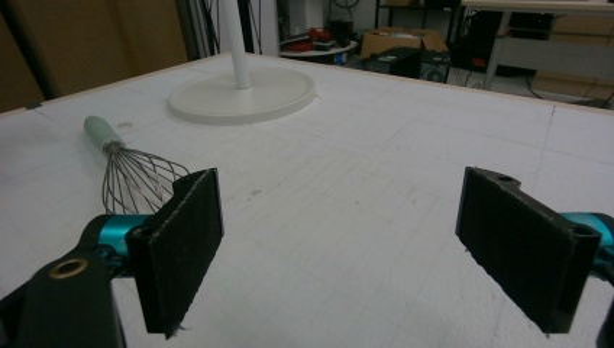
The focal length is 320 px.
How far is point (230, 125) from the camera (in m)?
0.379
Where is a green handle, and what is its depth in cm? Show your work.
Pixel: (100, 134)
Opposite edges: (94, 143), (110, 127)
Span in pixels = sqrt((110 - 94)**2 + (143 - 127)**2) = 23 px
True span ~ 2.6 cm
Distance = focal length * true span / span in pixels = 320 * 2.6 / 23 = 36.2 cm
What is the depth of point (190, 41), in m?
2.057
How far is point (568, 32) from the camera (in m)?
1.817
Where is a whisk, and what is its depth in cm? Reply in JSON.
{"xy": [141, 174], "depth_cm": 29.4}
